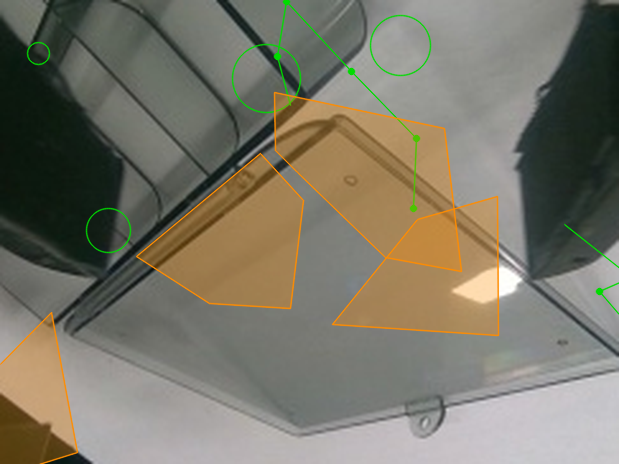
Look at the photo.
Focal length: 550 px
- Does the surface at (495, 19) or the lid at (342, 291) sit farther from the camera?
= lid at (342, 291)
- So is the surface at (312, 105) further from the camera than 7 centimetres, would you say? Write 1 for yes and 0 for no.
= 1
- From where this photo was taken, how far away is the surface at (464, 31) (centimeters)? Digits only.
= 13.2
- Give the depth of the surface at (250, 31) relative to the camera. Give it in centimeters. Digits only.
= 16.0
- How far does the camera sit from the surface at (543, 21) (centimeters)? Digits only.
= 12.2
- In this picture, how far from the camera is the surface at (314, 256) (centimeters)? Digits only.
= 20.6
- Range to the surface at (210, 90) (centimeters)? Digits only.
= 18.1
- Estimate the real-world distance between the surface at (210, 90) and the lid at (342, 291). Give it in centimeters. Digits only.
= 8.6
